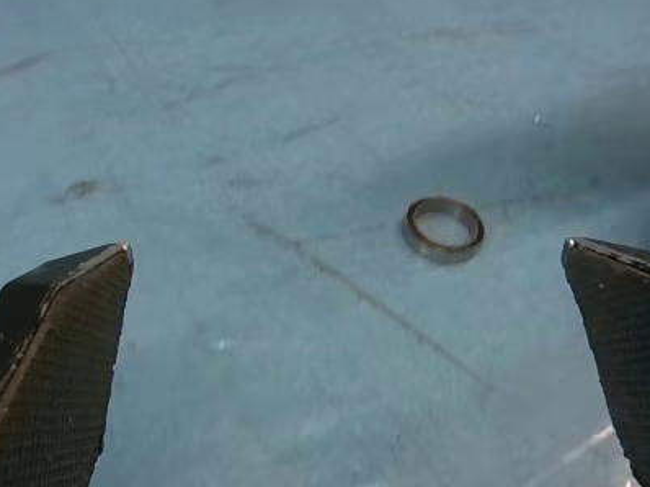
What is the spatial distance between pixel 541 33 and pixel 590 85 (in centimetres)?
3.5

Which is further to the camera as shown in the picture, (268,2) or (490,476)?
(268,2)

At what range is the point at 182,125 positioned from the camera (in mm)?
183

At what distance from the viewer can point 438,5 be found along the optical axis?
0.251 meters

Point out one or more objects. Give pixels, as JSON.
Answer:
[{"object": "small loose ring", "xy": [445, 226]}]

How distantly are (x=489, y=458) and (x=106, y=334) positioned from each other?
0.075 metres

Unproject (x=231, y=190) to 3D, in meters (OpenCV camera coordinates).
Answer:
(-0.024, -0.014, 0.167)

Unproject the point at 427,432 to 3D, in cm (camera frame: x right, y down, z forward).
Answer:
(1.9, 3.6, 12.6)

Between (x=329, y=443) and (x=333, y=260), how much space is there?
47mm

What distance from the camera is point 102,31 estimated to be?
214 mm

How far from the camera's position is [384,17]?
0.791 ft

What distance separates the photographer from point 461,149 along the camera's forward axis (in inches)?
7.51

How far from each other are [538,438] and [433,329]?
3.0 centimetres

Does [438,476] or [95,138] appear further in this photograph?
[95,138]

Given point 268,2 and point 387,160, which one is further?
point 268,2

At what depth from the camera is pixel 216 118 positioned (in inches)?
7.39

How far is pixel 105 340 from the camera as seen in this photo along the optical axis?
0.312 ft

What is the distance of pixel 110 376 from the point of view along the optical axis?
98 millimetres
